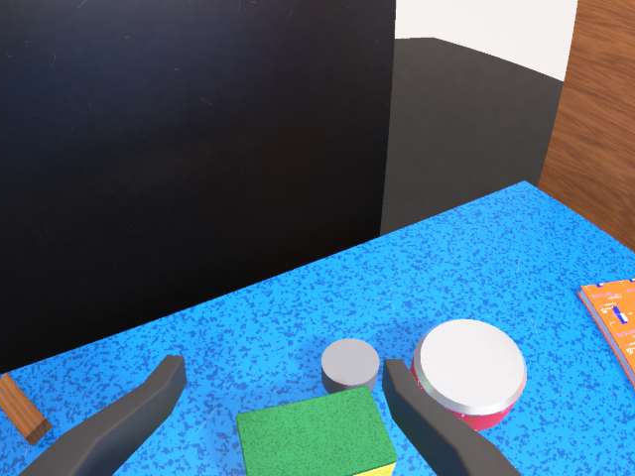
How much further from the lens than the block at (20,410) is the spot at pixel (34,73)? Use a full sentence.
How much farther the spot at pixel (34,73) is than the block at (20,410) from the camera: 19.2 centimetres.
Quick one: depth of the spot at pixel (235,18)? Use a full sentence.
Along the camera's viewing axis, the spot at pixel (235,18) is 54.6 centimetres out.
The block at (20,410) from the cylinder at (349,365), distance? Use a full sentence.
The distance of the block at (20,410) from the cylinder at (349,365) is about 25.9 centimetres.
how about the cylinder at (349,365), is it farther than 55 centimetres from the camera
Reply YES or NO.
NO
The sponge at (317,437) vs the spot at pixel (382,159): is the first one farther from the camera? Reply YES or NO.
NO
